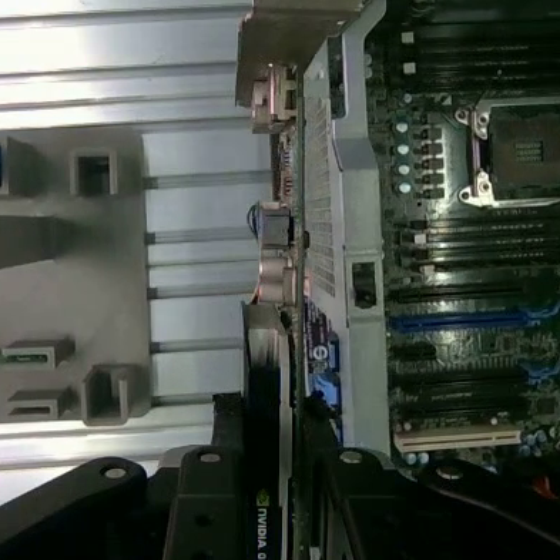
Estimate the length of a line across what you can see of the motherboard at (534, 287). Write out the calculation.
Physical size ≈ 30.3 cm
Opposite edges: (534, 23), (534, 456)
Size in the image = 456 − 23 = 433 px
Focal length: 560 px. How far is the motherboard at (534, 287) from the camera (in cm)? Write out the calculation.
Depth = focal length × physical size / size in the image = 560 × 30.3 / 433 = 39.2 cm
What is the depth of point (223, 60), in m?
0.402
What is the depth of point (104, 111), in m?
0.402
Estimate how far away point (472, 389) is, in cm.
39.6
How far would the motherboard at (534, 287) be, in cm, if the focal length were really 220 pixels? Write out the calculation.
Depth = focal length × physical size / size in the image = 220 × 30.3 / 433 = 15.4 cm
